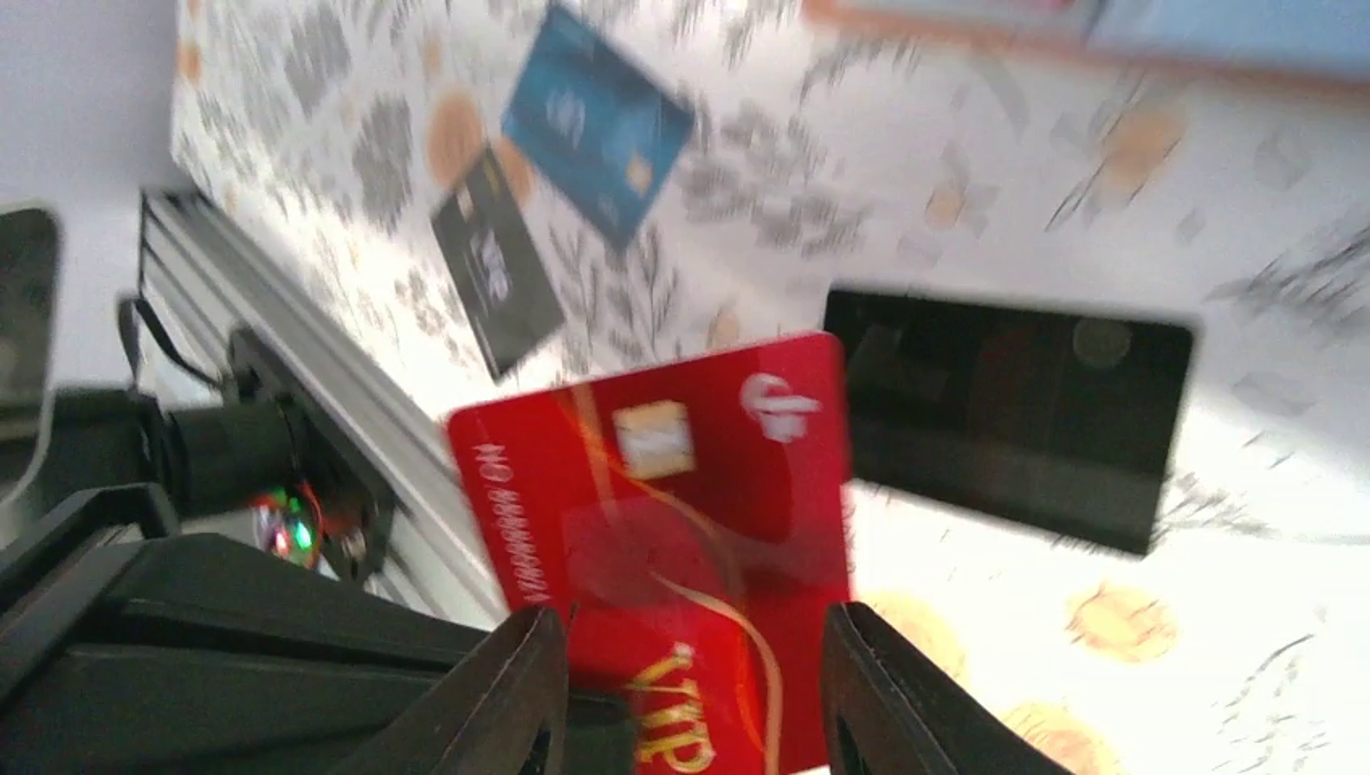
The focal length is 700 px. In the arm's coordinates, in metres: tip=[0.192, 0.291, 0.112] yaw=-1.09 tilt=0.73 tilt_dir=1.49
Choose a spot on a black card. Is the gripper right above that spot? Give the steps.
Black card: pixel (1010, 412)
Where the gripper would land: (767, 603)
Gap right in the picture ≈ 0.013 m
Gap up in the picture ≈ 0.023 m
Picture right, in the arm's axes = (cos(yaw), sin(yaw)) = (cos(-1.09), sin(-1.09)) = (0.462, -0.887)
Picture up, in the arm's axes = (-sin(yaw), cos(yaw)) = (0.887, 0.462)
Move = gap right · picture right + gap up · picture up = 0.013 · (0.462, -0.887) + 0.023 · (0.887, 0.462) = (0.026, -0.001) m
New position = tip + move = (0.192, 0.291) + (0.026, -0.001) = (0.218, 0.290) m
Length of the move = √(0.026² + (-0.001)²) = 0.026 m
Lined up (within 0.02 m)? 0.026 ≥ 0.02, so no
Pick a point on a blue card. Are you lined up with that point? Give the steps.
Blue card: pixel (598, 113)
Where the gripper would land: (767, 603)
Gap right in the picture ≈ -0.123 m
Gap up in the picture ≈ 0.119 m
Picture right, in the arm's axes = (cos(yaw), sin(yaw)) = (cos(-1.09), sin(-1.09)) = (0.462, -0.887)
Picture up, in the arm's axes = (-sin(yaw), cos(yaw)) = (0.887, 0.462)
Move = gap right · picture right + gap up · picture up = -0.123 · (0.462, -0.887) + 0.119 · (0.887, 0.462) = (0.049, 0.164) m
New position = tip + move = (0.192, 0.291) + (0.049, 0.164) = (0.241, 0.455) m
Length of the move = √(0.049² + 0.164²) = 0.171 m
Lined up (within 0.02 m)? 0.171 ≥ 0.02, so no
